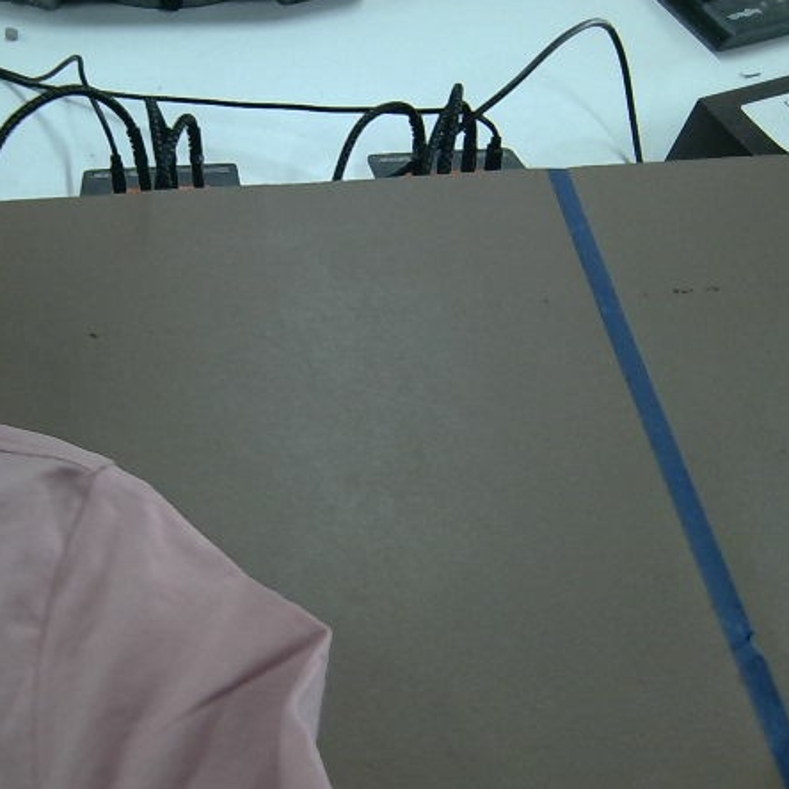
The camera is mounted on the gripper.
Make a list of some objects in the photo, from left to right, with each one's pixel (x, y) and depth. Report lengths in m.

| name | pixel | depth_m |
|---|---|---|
| black electronic device | [95, 182] | 0.484 |
| black electronic device | [381, 164] | 0.506 |

